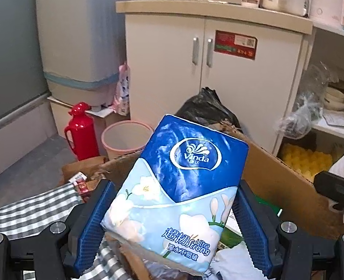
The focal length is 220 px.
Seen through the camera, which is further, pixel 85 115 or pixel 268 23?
pixel 85 115

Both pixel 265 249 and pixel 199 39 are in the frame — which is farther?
pixel 199 39

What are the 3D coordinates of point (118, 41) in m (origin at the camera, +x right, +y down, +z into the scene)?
(-0.250, -0.450, 0.947)

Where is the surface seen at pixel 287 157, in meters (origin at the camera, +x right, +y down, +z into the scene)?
(0.547, 0.091, 0.962)

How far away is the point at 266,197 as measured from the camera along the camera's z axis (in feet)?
1.084

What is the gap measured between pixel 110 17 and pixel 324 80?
3.064 feet

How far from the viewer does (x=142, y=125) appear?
1.063 metres

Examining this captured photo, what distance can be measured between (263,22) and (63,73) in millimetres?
934

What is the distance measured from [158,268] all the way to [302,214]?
21.7 centimetres

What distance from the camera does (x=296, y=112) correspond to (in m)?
0.696

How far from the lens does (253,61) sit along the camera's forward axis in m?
0.685

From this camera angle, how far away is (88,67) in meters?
0.904

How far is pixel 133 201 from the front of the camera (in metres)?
0.098

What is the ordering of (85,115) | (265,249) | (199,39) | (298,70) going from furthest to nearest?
(85,115)
(199,39)
(298,70)
(265,249)

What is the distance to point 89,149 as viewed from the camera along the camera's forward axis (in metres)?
1.028

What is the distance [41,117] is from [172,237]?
1.395m

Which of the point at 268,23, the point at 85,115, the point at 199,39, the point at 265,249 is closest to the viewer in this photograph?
the point at 265,249

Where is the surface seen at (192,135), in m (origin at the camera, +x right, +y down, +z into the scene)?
(0.011, -0.002, 0.118)

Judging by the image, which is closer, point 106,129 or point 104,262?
point 104,262

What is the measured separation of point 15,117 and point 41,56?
0.376 meters

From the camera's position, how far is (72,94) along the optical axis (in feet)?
3.460

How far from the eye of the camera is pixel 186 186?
0.102 m

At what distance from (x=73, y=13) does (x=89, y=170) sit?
0.659m
